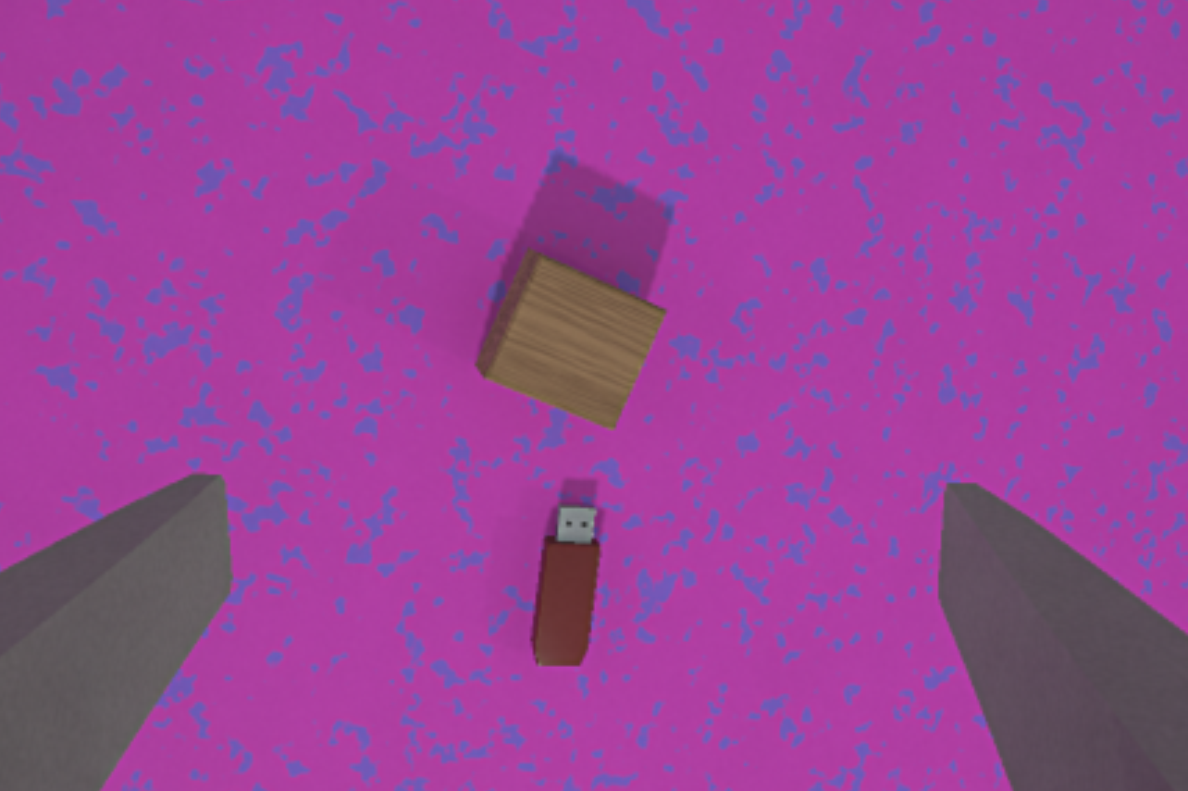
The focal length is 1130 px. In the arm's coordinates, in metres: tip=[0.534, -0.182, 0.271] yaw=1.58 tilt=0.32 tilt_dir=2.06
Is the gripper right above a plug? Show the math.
Plug: pixel (567, 589)
Going straight down, the gripper lands at: (434, 306)
Gap right in the picture ≈ 0.043 m
Gap up in the picture ≈ -0.094 m
Picture right, in the arm's axes = (cos(yaw), sin(yaw)) = (cos(1.58), sin(1.58)) = (-0.009, 1.000)
Picture up, in the arm's axes = (-sin(yaw), cos(yaw)) = (-1.000, -0.009)
Move = gap right * picture right + gap up * picture up = 0.043 * (-0.009, 1.000) + (-0.094) * (-1.000, -0.009) = (0.094, 0.044) m
New position = tip + move = (0.534, -0.182) + (0.094, 0.044) = (0.628, -0.138) m
Length of the move = sqrt(0.094^2 + 0.044^2) = 0.104 m
Lined up (within 0.02 m)? 0.104 >= 0.02, so no
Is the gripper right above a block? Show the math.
Block: pixel (570, 339)
Going straight down, the gripper lands at: (434, 306)
Gap right in the picture ≈ 0.040 m
Gap up in the picture ≈ -0.008 m
Picture right, in the arm's axes = (cos(yaw), sin(yaw)) = (cos(1.58), sin(1.58)) = (-0.009, 1.000)
Picture up, in the arm's axes = (-sin(yaw), cos(yaw)) = (-1.000, -0.009)
Move = gap right * picture right + gap up * picture up = 0.040 * (-0.009, 1.000) + (-0.008) * (-1.000, -0.009) = (0.008, 0.040) m
New position = tip + move = (0.534, -0.182) + (0.008, 0.040) = (0.542, -0.142) m
Length of the move = sqrt(0.008^2 + 0.040^2) = 0.041 m
Lined up (within 0.02 m)? 0.041 >= 0.02, so no
